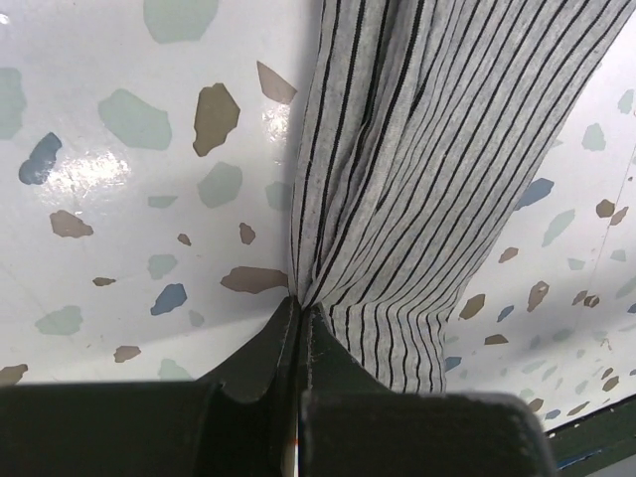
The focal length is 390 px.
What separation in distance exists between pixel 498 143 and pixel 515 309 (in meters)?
0.103

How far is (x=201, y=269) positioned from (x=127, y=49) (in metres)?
0.069

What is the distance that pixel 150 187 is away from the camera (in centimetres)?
11.3

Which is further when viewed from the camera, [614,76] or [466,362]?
[466,362]

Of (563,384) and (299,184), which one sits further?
(563,384)

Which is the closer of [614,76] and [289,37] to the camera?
[289,37]

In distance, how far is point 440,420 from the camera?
0.104 feet

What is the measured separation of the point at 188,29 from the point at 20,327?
0.108 metres

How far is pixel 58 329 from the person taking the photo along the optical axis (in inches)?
5.07

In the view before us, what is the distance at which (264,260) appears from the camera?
0.138 metres

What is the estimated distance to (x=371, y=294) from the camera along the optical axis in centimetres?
15.6

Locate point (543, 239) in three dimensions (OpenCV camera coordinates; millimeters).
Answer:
(100, -1, 176)

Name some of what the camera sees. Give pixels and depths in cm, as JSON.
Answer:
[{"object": "fabric", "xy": [428, 180], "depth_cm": 13.5}]

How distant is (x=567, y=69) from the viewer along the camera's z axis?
0.415 ft

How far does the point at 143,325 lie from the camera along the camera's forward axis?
0.453 feet

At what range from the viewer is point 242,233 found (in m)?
0.130

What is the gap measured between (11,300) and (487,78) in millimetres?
165

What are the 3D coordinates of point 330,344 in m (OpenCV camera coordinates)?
(0.001, 0.025, 0.096)
